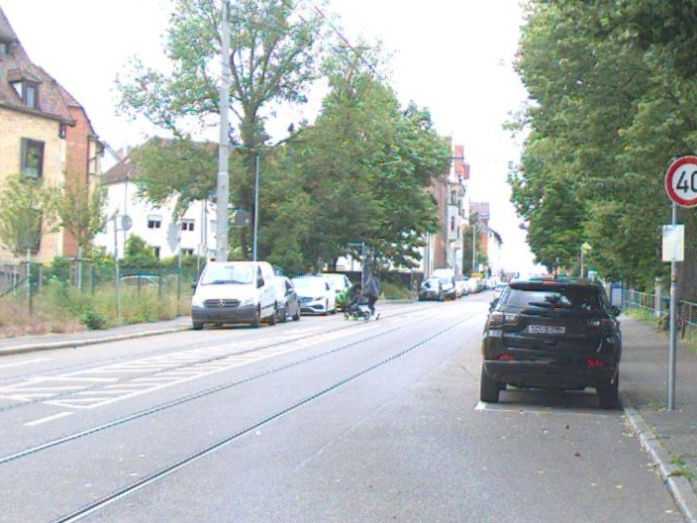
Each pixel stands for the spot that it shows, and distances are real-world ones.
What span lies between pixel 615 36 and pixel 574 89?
918 inches

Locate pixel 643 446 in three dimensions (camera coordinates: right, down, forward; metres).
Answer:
(2.85, 1.72, 15.31)

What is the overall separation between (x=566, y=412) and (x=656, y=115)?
46.6ft

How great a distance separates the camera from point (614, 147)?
3394 cm

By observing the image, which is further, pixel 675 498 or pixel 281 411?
pixel 281 411

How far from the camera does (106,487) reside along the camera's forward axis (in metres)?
12.0

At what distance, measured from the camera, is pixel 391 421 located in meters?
17.4

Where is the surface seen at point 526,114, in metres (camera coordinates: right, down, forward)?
(4.87, -3.88, 44.03)

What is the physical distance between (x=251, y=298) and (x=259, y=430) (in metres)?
30.5

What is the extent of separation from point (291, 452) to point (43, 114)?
6880 cm

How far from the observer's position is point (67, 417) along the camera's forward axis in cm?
1744

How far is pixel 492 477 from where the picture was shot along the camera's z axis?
12477 mm

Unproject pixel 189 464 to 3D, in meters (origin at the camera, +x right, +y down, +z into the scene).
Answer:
(-1.28, 1.58, 13.33)

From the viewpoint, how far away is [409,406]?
1932 cm

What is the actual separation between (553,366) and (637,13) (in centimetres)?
854

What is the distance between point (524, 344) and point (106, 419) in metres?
5.52

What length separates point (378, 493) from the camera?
11606mm

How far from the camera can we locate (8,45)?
82.6 m

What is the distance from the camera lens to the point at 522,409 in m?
19.6
